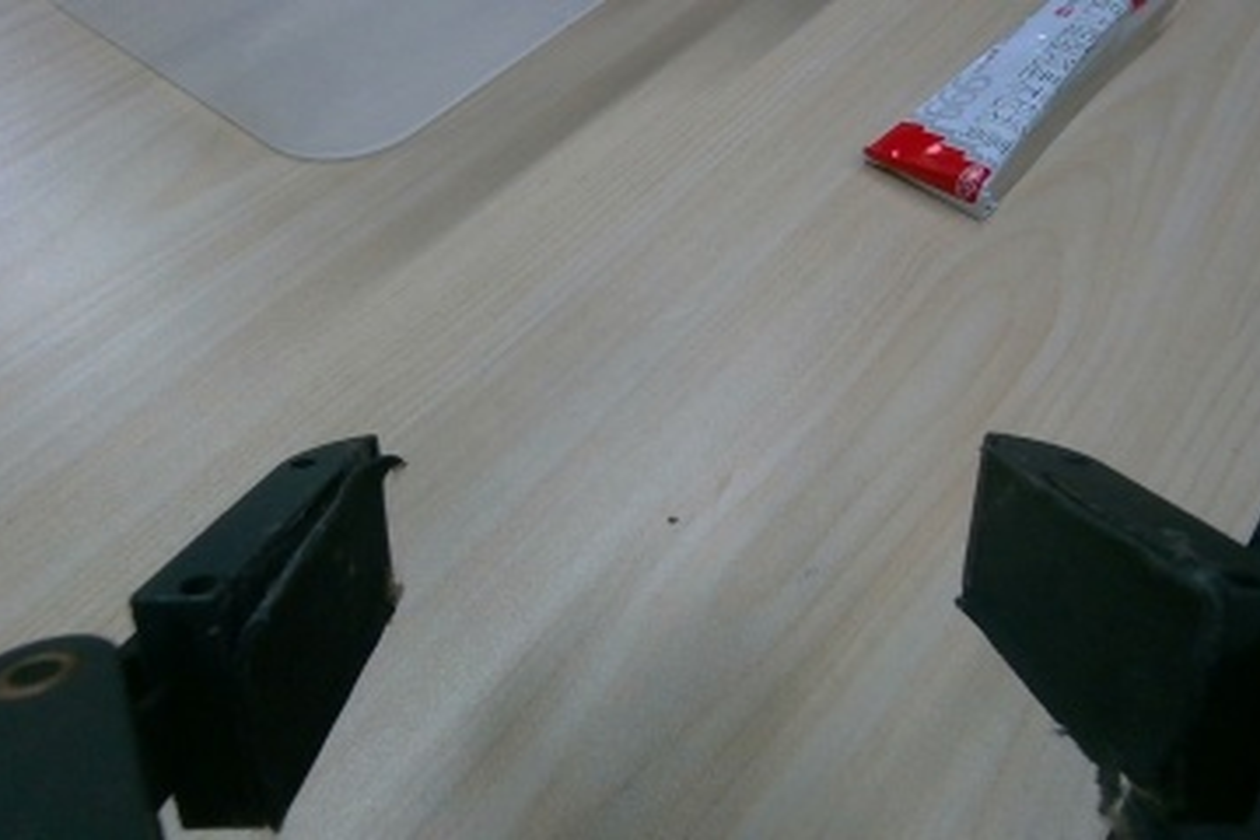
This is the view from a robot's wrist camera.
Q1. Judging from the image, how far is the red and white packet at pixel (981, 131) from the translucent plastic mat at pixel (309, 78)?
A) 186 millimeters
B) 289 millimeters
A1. A) 186 millimeters

